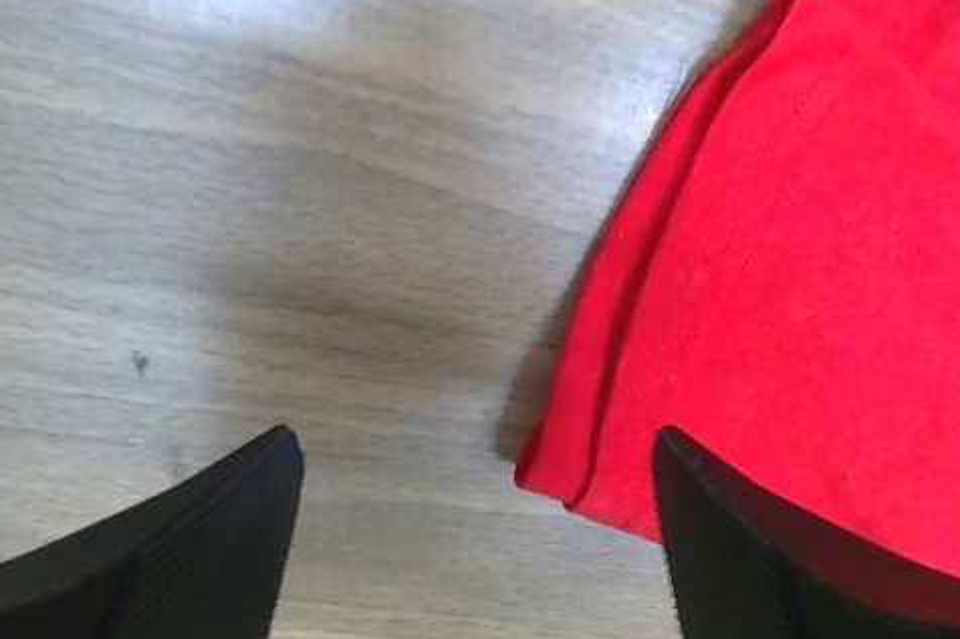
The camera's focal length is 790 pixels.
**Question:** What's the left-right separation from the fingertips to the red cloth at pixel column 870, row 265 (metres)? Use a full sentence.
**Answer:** The off-center distance of the red cloth at pixel column 870, row 265 from the gripper centerline is 0.09 metres to the right.

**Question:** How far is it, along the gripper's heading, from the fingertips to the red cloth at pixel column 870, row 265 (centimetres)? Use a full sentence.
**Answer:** The forward offset of the red cloth at pixel column 870, row 265 from the gripper's fingertips along the tool axis is 5 centimetres.

